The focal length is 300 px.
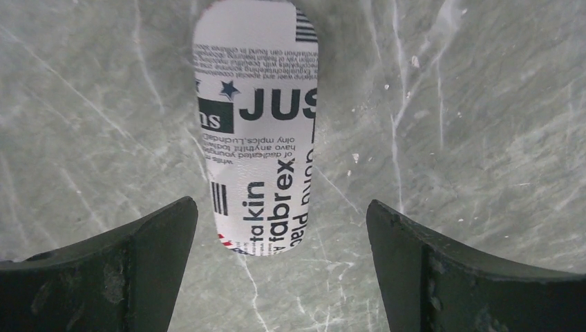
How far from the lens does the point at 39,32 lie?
0.537ft

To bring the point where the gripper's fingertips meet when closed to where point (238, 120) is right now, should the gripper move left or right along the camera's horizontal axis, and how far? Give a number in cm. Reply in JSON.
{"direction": "left", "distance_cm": 2.0}

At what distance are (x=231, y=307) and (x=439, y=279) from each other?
26.3 cm

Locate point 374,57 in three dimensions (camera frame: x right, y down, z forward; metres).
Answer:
(0.046, -0.062, 0.166)

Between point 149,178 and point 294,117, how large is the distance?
12.5 cm

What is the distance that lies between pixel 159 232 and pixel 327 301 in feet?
0.73

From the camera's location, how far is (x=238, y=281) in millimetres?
272

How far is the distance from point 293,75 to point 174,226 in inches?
3.39

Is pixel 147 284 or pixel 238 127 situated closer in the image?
pixel 147 284

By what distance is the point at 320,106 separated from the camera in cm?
18.2

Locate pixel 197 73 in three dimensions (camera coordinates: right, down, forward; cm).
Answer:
(-4.5, -4.5, 14.1)

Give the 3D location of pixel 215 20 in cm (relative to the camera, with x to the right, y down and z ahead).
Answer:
(-3.4, -6.5, 13.0)

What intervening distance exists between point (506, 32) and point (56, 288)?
0.700 ft

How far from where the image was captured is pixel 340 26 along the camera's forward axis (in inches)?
6.24

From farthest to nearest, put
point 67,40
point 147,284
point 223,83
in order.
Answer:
point 67,40 > point 223,83 > point 147,284

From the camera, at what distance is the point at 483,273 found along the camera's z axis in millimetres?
61

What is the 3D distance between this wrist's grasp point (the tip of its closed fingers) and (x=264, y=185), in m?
0.02

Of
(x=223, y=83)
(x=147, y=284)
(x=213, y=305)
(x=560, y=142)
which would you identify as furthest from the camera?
(x=213, y=305)

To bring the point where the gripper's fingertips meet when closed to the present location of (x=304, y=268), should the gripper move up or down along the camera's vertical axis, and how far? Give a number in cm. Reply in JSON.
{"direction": "down", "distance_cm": 7.0}

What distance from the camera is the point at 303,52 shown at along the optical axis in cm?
13.9

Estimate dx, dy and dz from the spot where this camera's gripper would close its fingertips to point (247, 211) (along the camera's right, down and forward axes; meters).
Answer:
(-0.020, 0.008, 0.028)

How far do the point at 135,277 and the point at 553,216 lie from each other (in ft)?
0.92

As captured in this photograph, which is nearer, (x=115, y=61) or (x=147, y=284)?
(x=147, y=284)

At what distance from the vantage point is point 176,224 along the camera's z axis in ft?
0.40

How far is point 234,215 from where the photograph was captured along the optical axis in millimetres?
179

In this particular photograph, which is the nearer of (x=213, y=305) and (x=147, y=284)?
(x=147, y=284)

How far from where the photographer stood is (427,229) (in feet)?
0.34
